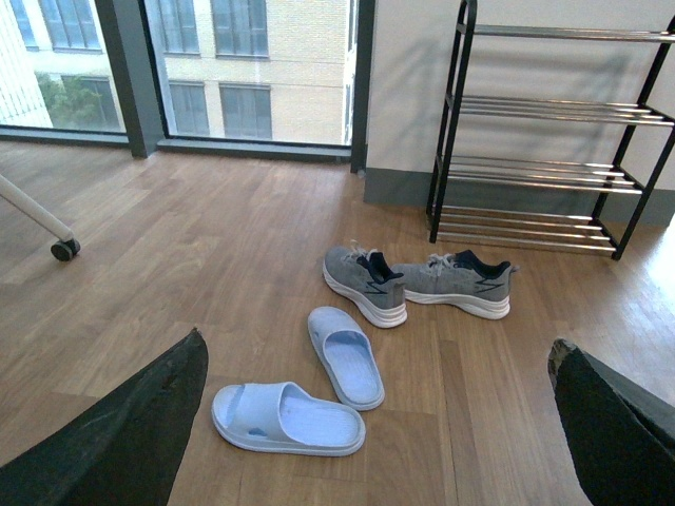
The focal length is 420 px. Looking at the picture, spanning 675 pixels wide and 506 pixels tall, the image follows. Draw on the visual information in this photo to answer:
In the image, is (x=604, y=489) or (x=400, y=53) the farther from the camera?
(x=400, y=53)

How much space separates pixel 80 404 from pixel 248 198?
81.9 centimetres

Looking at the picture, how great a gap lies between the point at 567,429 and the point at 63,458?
0.314ft

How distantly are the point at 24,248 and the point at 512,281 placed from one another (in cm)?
121.1

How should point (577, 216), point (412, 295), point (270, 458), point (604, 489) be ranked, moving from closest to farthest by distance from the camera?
point (604, 489) → point (270, 458) → point (412, 295) → point (577, 216)

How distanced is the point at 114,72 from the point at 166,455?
1.784 metres

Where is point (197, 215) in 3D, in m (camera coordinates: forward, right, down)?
(1.252, -0.415, -0.130)

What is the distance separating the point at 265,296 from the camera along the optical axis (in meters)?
0.923

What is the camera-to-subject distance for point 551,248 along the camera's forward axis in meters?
1.111

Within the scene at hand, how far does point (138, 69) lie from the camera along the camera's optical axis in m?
1.560

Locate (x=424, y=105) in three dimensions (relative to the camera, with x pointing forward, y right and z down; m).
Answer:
(1.140, 0.237, -0.416)

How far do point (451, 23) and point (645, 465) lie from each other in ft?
3.774

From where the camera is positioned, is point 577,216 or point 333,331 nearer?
point 333,331

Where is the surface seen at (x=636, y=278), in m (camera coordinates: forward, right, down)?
(1.004, 0.721, 0.048)

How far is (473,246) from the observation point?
1132 millimetres

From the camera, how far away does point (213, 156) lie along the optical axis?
5.538 ft

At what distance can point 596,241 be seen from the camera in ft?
3.713

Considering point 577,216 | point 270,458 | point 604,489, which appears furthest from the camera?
point 577,216

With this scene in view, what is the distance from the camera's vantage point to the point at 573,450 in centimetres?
9.0

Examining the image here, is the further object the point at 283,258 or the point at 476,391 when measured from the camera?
the point at 283,258

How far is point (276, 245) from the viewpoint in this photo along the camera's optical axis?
111.5 cm

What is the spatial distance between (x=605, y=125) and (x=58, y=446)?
135.2 cm

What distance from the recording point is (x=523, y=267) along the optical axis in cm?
103.5
